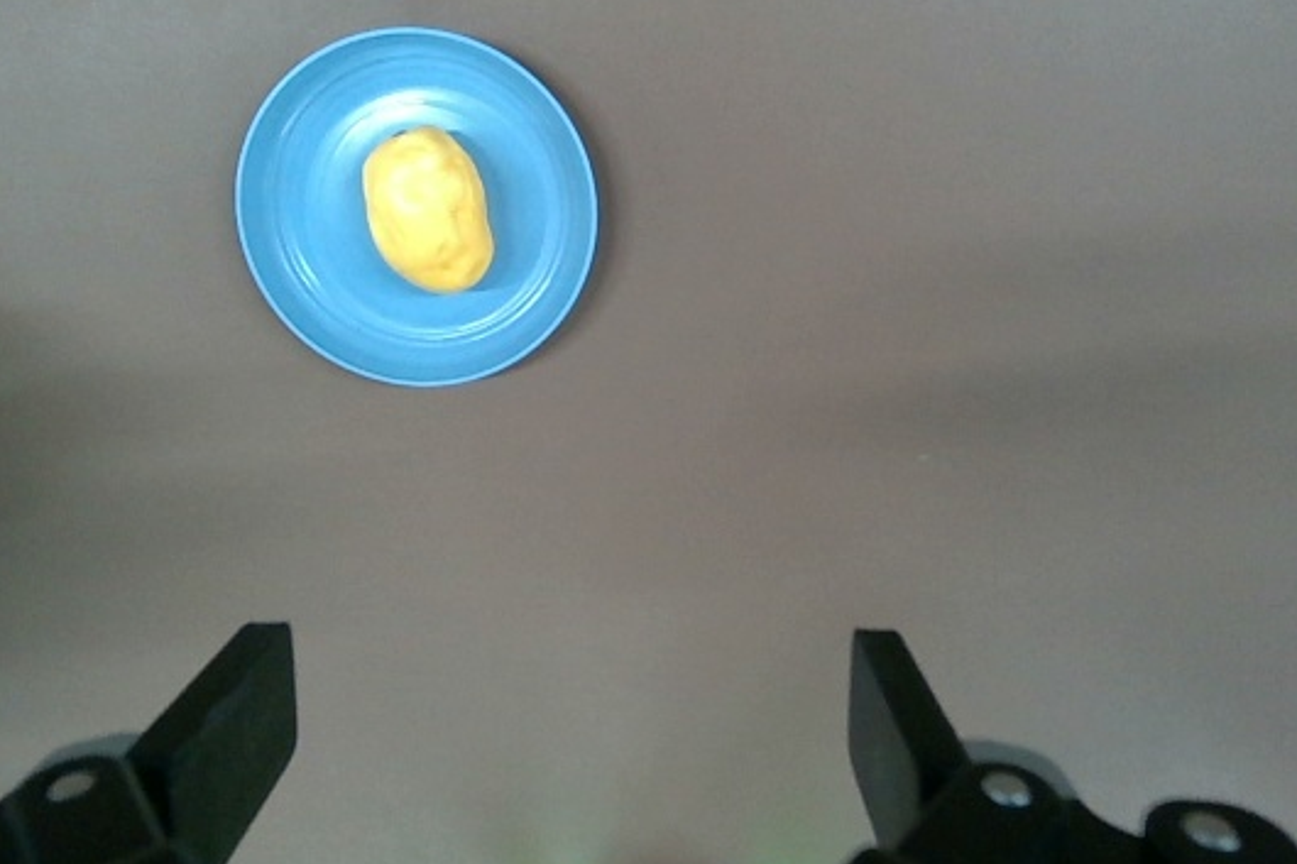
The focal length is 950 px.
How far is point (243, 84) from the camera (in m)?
0.53
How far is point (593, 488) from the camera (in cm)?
58.4
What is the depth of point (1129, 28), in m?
0.52
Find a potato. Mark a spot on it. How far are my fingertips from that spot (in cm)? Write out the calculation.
Where the fingertips would meet: pixel (582, 649), depth ≈ 16.4 cm
Potato: pixel (424, 189), depth ≈ 49.0 cm
Forward = object depth − fingertip depth = 49.0 − 16.4 = 32.6 cm
Right of the fingertips ≈ -10.3 cm
Down from the fingertips ≈ -11.9 cm
Straight-line distance = √(forward² + right² + down²) = √(32.6² + (-10.3)² + (-11.9)²) = 36.2 cm
